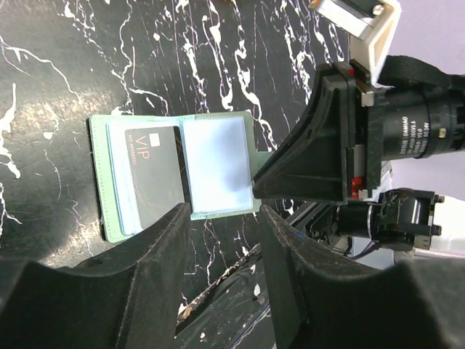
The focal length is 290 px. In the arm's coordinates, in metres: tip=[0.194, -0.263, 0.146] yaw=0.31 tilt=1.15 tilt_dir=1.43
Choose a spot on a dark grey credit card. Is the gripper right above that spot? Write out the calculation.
Dark grey credit card: at (155, 149)
Where the gripper would land: (124, 207)
Gap right in the image ~ 0.026 m
Gap up in the image ~ 0.051 m
Image right, in the arm's axes = (cos(yaw), sin(yaw)) = (cos(0.31), sin(0.31)) = (0.952, 0.305)
Image up, in the arm's axes = (-sin(yaw), cos(yaw)) = (-0.305, 0.952)
Move = gap right * image right + gap up * image up = 0.026 * (0.952, 0.305) + 0.051 * (-0.305, 0.952) = (0.009, 0.056) m
New position = tip + move = (0.194, -0.263) + (0.009, 0.056) = (0.203, -0.207) m
Length of the move = sqrt(0.009**2 + 0.056**2) = 0.057 m
Lined up (within 0.02 m)? 0.057 >= 0.02, so no
